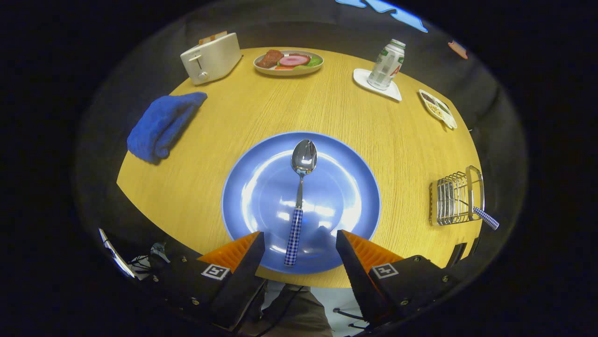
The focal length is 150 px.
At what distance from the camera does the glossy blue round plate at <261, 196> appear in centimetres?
19cm
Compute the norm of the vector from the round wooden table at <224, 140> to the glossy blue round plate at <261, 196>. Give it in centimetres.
14cm
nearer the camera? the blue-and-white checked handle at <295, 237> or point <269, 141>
the blue-and-white checked handle at <295, 237>
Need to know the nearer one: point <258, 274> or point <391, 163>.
point <258, 274>
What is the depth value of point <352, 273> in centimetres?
9cm
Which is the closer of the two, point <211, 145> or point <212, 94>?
point <211, 145>
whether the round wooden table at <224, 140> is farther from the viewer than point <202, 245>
yes
